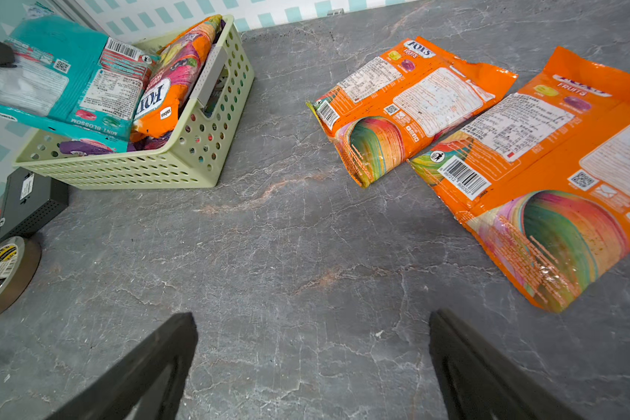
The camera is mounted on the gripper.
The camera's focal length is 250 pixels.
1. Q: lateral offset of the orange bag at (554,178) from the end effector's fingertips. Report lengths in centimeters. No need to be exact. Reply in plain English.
The lateral move that lines the hand up with the orange bag at (554,178) is 18cm right.
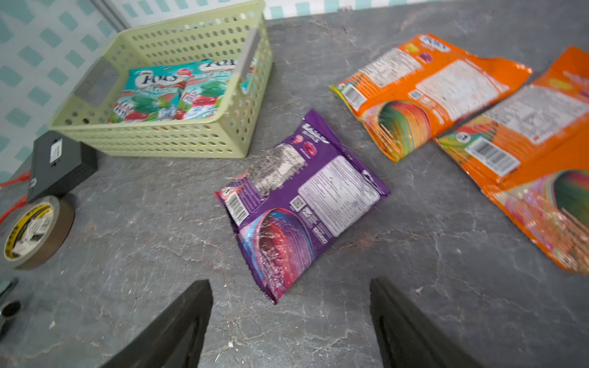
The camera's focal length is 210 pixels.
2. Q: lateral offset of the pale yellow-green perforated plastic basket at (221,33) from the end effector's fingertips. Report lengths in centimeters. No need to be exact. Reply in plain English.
The lateral move that lines the hand up with the pale yellow-green perforated plastic basket at (221,33) is 12cm left.
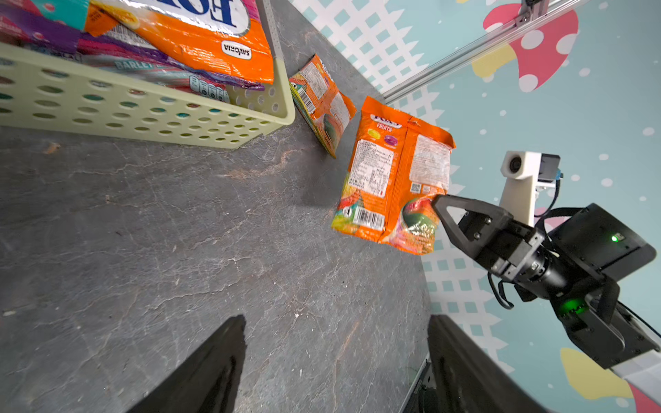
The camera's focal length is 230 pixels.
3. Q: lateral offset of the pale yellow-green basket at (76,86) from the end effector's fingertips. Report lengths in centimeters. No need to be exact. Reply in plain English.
The lateral move that lines the hand up with the pale yellow-green basket at (76,86) is 13cm left.
